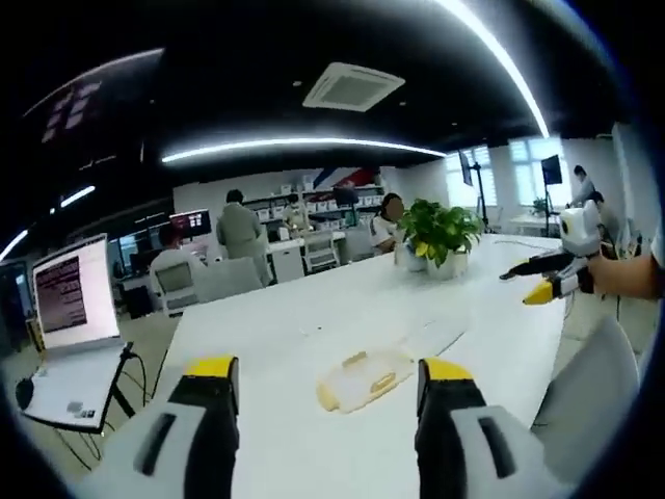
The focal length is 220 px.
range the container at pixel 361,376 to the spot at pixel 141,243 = 5659 mm
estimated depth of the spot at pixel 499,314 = 467 mm
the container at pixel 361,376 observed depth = 385 mm
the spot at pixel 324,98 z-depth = 2306 mm
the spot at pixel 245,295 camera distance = 1080 mm
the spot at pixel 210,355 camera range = 532 mm
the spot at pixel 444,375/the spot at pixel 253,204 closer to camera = the spot at pixel 444,375
